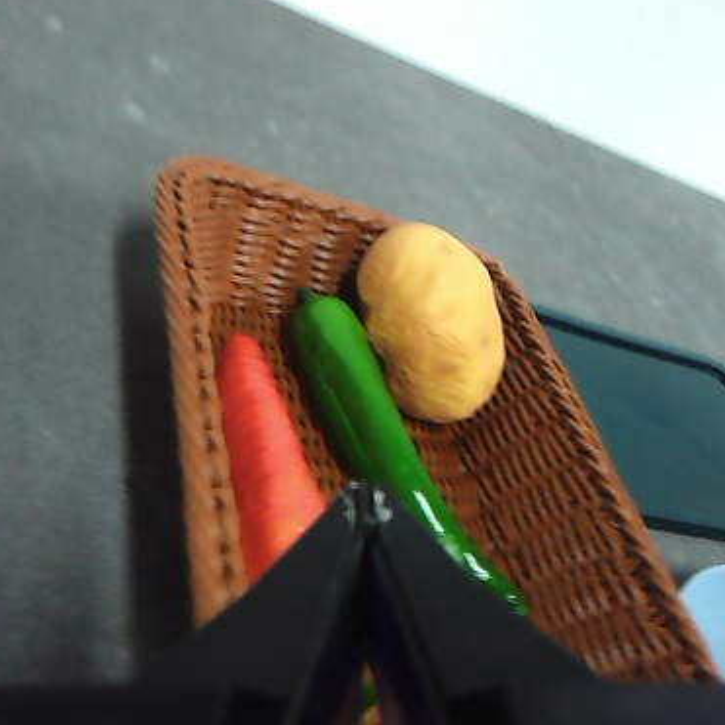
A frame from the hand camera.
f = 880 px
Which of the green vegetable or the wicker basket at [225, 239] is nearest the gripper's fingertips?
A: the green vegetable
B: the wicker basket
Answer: A: the green vegetable
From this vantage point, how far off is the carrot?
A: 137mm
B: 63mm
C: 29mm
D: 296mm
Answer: D: 296mm
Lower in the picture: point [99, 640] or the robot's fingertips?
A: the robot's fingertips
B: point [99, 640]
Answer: B: point [99, 640]
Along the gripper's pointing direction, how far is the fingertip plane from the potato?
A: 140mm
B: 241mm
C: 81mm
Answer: B: 241mm
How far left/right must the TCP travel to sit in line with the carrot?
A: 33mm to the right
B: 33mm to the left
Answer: B: 33mm to the left
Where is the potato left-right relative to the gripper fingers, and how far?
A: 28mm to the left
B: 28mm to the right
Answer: B: 28mm to the right
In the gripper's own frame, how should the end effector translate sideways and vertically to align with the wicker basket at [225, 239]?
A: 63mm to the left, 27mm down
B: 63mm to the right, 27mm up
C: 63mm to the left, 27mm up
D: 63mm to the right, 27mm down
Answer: A: 63mm to the left, 27mm down
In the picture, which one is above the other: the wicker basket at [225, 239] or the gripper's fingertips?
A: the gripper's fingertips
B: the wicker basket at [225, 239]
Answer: B: the wicker basket at [225, 239]
